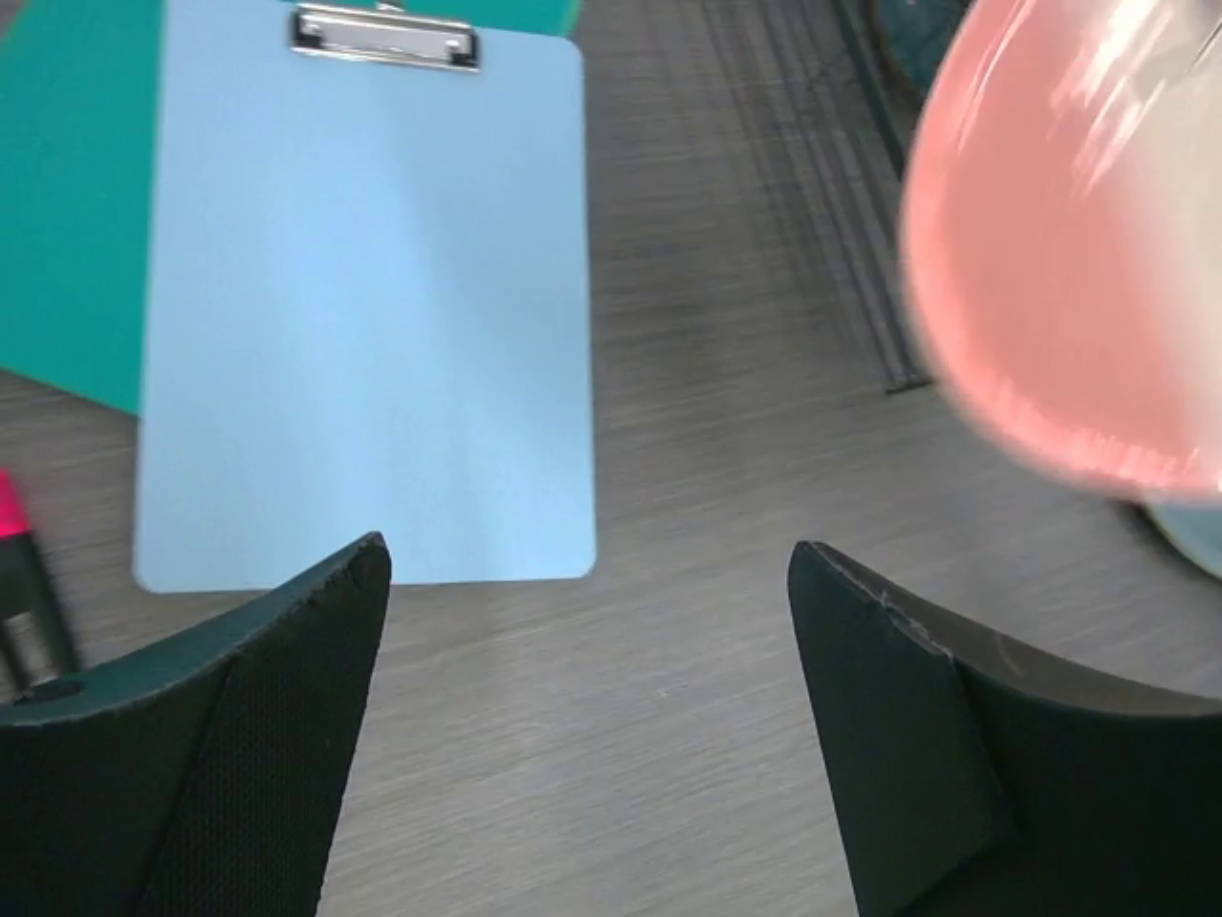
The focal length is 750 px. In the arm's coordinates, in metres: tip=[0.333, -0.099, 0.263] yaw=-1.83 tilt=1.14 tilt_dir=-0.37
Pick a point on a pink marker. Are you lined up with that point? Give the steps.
Pink marker: pixel (16, 575)
Going straight down, the gripper lands at: (480, 616)
Offset right in the image ~ -0.204 m
Offset up in the image ~ 0.013 m
Image right, in the arm's axes = (cos(yaw), sin(yaw)) = (cos(-1.83), sin(-1.83)) = (-0.256, -0.967)
Image up, in the arm's axes = (-sin(yaw), cos(yaw)) = (0.967, -0.256)
Move = offset right * image right + offset up * image up = -0.204 * (-0.256, -0.967) + 0.013 * (0.967, -0.256) = (0.065, 0.194) m
Goal = tip + move = (0.333, -0.099) + (0.065, 0.194) = (0.398, 0.095) m
Distance to move = sqrt(0.065**2 + 0.194**2) = 0.205 m
Lined up (within 0.02 m)? 0.205 >= 0.02, so no
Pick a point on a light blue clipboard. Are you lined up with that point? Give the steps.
Light blue clipboard: pixel (365, 287)
Going straight down, the gripper lands at: (480, 616)
Offset right in the image ~ -0.068 m
Offset up in the image ~ 0.163 m
Image right, in the arm's axes = (cos(yaw), sin(yaw)) = (cos(-1.83), sin(-1.83)) = (-0.256, -0.967)
Image up, in the arm's axes = (-sin(yaw), cos(yaw)) = (0.967, -0.256)
Move = offset right * image right + offset up * image up = -0.068 * (-0.256, -0.967) + 0.163 * (0.967, -0.256) = (0.175, 0.024) m
Goal = tip + move = (0.333, -0.099) + (0.175, 0.024) = (0.508, -0.075) m
Distance to move = sqrt(0.175**2 + 0.024**2) = 0.177 m
Lined up (within 0.02 m)? 0.177 >= 0.02, so no
